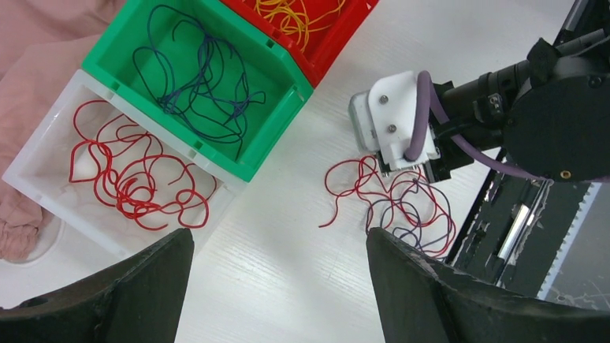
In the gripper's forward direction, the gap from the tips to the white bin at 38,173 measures 13.5 centimeters.
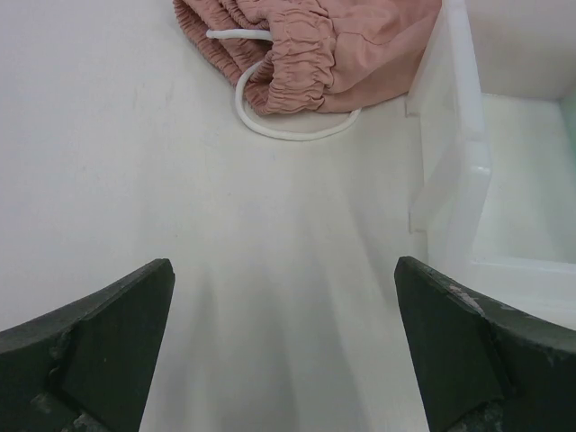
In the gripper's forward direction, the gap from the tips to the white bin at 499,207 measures 7.0 centimeters.
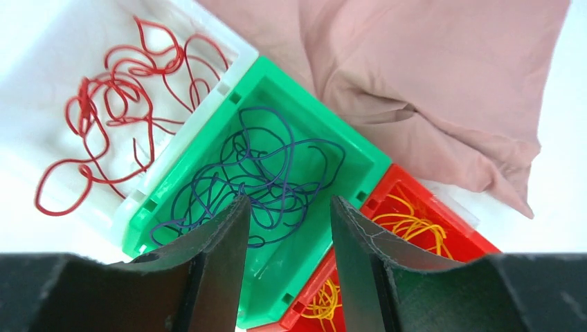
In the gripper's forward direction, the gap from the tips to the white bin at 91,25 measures 13.3 centimeters.
